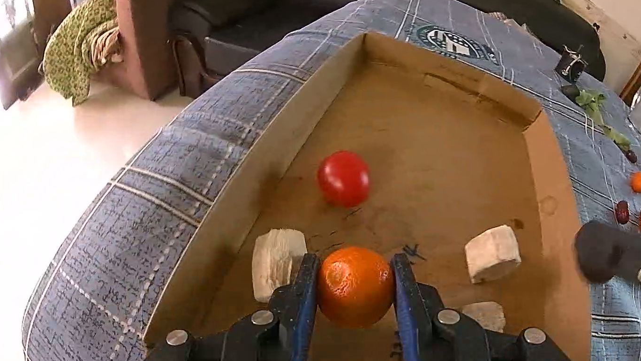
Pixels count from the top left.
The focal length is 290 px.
Looking at this photo, what's the depth of the blue checked cloth near <123, 227>? (Unit: mm)
Approx. 122 mm.
Tell me how far into the scene the cardboard tray near <552, 171> sits, measured from the camera. (Unit: mm)
Approx. 203 mm.
The red tomato near <343, 178> width? (Unit: mm)
Approx. 28 mm.
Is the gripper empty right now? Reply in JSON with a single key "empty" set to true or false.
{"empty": false}
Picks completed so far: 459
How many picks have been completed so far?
So far, 459 picks have been completed.
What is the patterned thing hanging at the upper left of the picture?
It looks like a piece of green patterned fabric draped over the furniture.
Camera distance of the red tomato near <343, 178>? (Unit: mm)
Approx. 151 mm.
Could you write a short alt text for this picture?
A black gripper holds a round orange item above a shallow cardboard box on a blue checked cloth.
